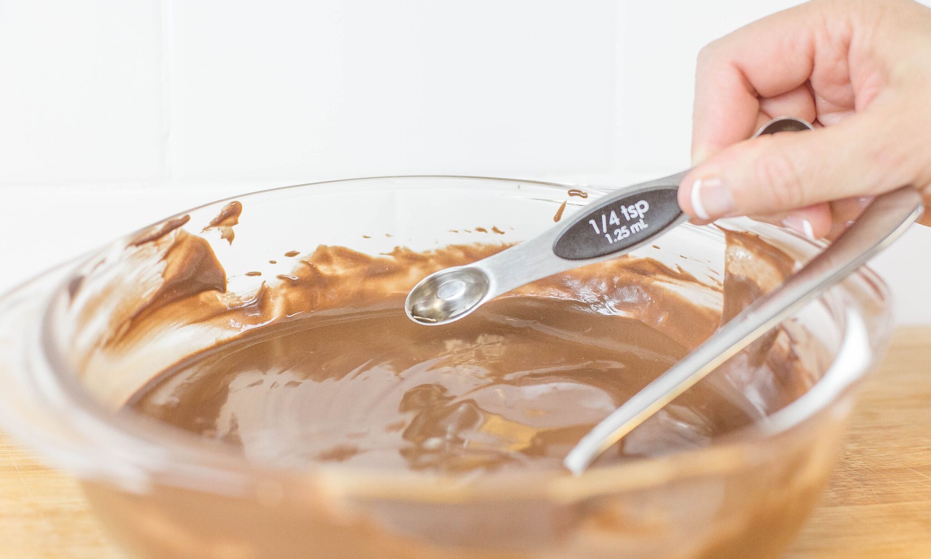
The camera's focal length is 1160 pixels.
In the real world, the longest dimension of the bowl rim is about 20.6 centimetres.
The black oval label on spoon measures 2.0 centimetres across.
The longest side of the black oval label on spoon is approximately 5.3 centimetres.
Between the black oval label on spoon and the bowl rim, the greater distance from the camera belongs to the black oval label on spoon.
